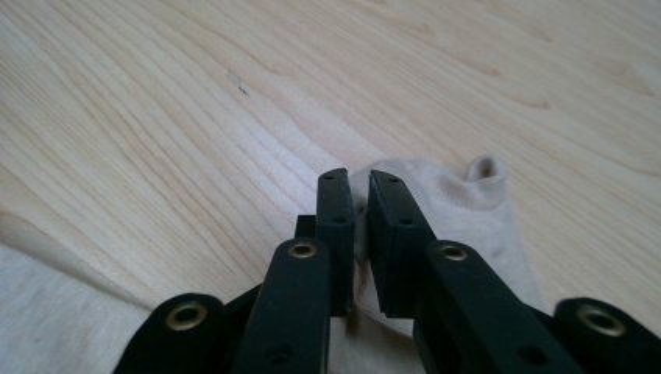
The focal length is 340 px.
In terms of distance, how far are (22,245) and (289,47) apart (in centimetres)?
14.8

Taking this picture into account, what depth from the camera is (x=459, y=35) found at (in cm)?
21.0

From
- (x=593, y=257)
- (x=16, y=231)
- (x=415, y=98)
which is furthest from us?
(x=415, y=98)

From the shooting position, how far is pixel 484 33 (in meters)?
0.21

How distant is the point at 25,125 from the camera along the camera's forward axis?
146mm

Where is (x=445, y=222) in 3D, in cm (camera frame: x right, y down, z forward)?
(4.5, 1.4, 13.3)

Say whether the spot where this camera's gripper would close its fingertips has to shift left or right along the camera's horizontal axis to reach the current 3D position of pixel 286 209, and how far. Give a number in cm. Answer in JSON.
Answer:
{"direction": "left", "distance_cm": 2.7}

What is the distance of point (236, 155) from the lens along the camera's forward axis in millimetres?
151

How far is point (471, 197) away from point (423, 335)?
8.6 cm

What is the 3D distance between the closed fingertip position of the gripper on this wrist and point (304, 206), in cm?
3.7

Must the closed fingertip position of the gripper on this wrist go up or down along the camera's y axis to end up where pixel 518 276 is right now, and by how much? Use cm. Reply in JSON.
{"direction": "down", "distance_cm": 2.8}

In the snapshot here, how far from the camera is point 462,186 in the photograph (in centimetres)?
14.2

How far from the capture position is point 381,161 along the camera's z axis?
0.16 metres

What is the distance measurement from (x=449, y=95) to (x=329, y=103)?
67 millimetres

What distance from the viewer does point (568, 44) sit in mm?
220

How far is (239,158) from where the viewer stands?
5.94 inches

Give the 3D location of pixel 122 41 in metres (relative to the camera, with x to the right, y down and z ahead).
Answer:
(-0.108, -0.075, 0.174)

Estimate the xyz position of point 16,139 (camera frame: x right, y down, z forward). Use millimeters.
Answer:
(-132, -20, 142)

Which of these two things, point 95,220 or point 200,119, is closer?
point 95,220

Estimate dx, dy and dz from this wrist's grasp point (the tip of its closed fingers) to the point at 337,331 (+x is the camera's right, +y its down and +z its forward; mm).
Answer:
(-6, 45, 8)

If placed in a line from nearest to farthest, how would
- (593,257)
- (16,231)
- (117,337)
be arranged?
(117,337) < (16,231) < (593,257)

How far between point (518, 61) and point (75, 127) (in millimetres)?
239

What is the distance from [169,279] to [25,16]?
165 millimetres

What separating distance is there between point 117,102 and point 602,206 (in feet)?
0.77

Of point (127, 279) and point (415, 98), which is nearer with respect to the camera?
point (127, 279)

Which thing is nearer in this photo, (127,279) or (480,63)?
(127,279)

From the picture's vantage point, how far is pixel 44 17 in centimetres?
17.6
